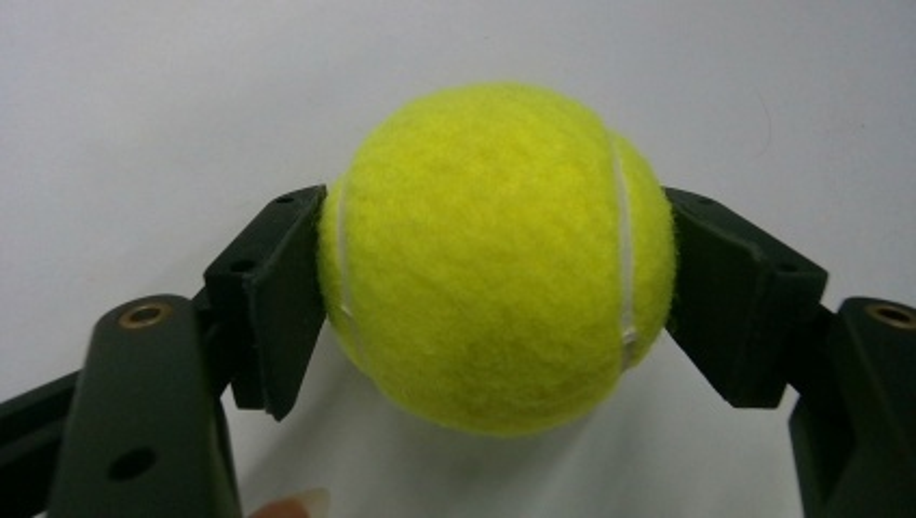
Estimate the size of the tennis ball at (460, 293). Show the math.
Physical size ≈ 5.1 cm
Opposite edges: (376, 382), (613, 133)
Size in pixels = √((613 − 376)² + (382 − 133)²) = 344 px
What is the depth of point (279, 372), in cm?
7.8
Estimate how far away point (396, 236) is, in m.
0.059
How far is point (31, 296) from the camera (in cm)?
10.9
